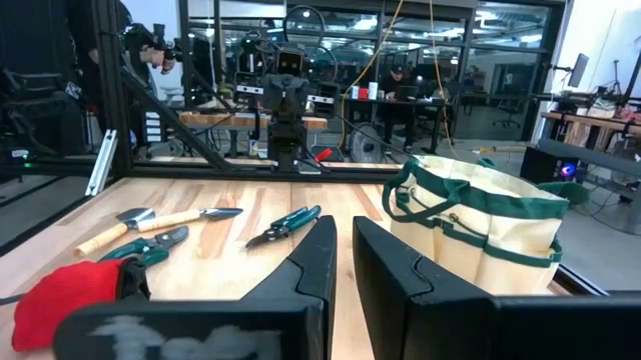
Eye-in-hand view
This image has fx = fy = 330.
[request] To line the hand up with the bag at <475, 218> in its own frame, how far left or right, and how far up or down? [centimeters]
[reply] right: 13.6 cm and down: 8.6 cm
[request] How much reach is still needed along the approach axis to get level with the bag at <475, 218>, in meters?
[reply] 0.177 m
